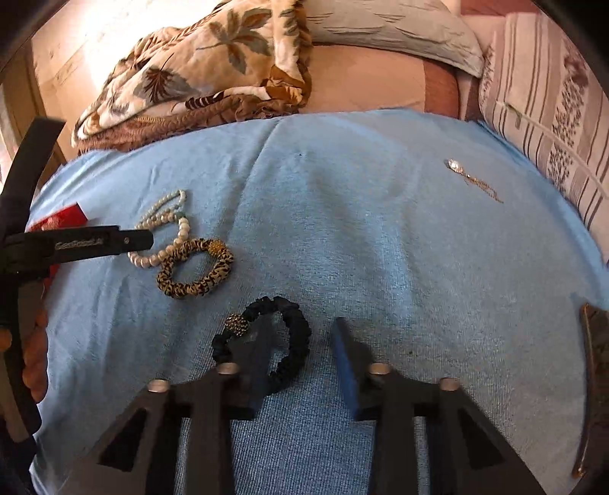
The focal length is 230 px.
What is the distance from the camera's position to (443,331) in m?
0.112

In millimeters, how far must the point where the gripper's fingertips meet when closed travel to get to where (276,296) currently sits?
25

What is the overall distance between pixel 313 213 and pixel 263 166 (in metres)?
0.104

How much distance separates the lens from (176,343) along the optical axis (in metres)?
0.126

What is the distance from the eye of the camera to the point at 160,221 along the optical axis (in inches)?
8.16

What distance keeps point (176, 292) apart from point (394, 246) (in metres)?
0.155

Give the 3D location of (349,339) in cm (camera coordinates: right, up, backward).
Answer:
(2.1, -3.2, -9.4)

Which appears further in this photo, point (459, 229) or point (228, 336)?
point (459, 229)

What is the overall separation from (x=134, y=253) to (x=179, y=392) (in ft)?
0.540

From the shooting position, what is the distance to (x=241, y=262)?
164 mm

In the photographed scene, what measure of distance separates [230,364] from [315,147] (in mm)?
262

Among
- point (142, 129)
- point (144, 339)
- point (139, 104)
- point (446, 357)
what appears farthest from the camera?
point (142, 129)

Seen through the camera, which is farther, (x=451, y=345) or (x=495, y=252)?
(x=495, y=252)

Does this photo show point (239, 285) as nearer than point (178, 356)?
No

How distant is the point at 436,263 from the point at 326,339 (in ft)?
0.302

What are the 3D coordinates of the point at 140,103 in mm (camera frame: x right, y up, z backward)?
(-348, 344, -327)

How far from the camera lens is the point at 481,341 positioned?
102 mm

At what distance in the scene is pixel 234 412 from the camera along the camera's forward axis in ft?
0.206

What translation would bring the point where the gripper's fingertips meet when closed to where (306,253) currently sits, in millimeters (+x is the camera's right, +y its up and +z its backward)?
(3, 42, -33)

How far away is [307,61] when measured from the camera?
32.8 centimetres

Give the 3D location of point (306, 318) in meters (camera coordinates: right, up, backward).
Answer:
(0.003, -0.032, -0.131)

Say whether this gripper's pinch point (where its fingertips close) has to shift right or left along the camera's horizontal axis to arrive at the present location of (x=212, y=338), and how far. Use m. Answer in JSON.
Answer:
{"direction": "left", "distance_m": 0.054}

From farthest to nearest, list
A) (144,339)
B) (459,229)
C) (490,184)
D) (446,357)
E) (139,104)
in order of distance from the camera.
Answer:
1. (139,104)
2. (490,184)
3. (459,229)
4. (144,339)
5. (446,357)

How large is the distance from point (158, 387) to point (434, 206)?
0.735 ft

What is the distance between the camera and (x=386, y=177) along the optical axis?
8.23 inches

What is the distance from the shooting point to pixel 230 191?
223mm

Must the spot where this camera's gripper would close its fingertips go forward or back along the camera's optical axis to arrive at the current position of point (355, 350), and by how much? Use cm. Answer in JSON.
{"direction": "back", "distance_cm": 4.3}
